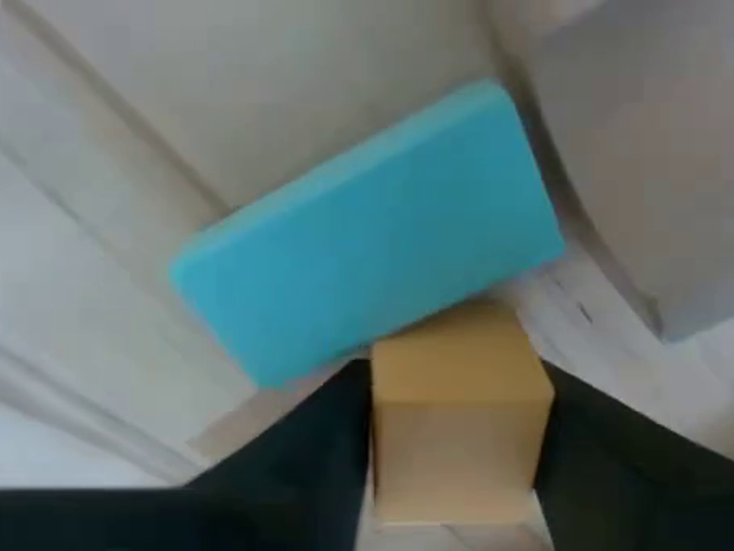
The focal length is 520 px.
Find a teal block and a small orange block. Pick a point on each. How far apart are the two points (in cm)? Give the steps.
Teal block: pixel (354, 241), depth ≈ 7.6 cm
Small orange block: pixel (455, 400), depth ≈ 8.0 cm
Gap in the image plane ≈ 2.8 cm
Depth gap = 8.0 - 7.6 = 0.4 cm
Total distance = √(gap in the image plane² + depth gap²) = √(2.8² + 0.4²) = 2.8 cm
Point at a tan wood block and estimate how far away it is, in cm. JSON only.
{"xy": [693, 177], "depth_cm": 9.1}
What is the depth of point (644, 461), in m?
0.063
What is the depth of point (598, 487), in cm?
6.9
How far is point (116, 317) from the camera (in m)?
0.098
